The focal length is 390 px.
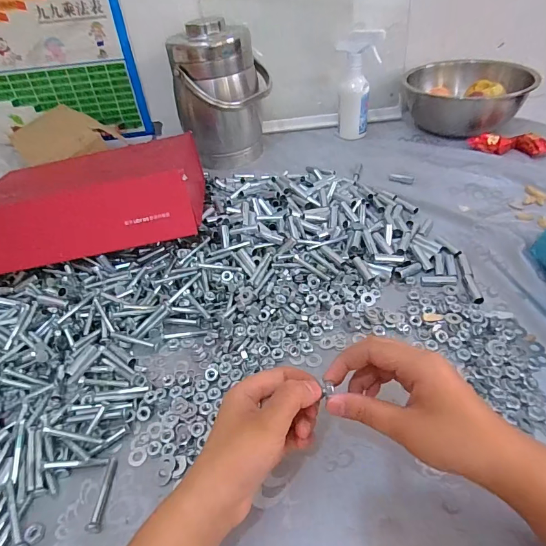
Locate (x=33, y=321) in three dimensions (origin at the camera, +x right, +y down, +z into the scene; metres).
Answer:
(-0.275, 0.056, 0.439)

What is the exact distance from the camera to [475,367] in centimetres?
37.0

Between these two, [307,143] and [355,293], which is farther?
[307,143]

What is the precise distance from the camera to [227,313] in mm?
440

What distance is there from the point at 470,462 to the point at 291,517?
0.461 ft

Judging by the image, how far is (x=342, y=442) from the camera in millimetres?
330

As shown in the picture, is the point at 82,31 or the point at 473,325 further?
the point at 82,31

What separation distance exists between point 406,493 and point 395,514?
18mm

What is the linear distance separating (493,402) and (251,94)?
629 mm

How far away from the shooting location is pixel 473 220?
54.8 centimetres

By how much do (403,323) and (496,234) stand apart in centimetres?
21.1

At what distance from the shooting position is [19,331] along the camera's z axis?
0.427m

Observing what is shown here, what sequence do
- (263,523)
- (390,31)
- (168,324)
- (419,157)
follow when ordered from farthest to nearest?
(390,31), (419,157), (168,324), (263,523)

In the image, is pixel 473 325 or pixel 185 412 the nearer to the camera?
pixel 185 412

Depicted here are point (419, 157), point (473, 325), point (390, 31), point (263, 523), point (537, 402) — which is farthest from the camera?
point (390, 31)

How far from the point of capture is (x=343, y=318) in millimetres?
432

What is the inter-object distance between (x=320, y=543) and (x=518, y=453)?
0.493 feet

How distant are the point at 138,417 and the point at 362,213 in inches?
15.64

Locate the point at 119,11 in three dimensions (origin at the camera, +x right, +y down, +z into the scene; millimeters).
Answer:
(-287, -487, 719)

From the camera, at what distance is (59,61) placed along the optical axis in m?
0.754

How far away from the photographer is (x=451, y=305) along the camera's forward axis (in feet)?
1.412

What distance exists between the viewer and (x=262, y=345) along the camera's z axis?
407mm

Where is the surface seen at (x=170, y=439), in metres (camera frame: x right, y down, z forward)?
(-0.092, 0.150, 0.345)
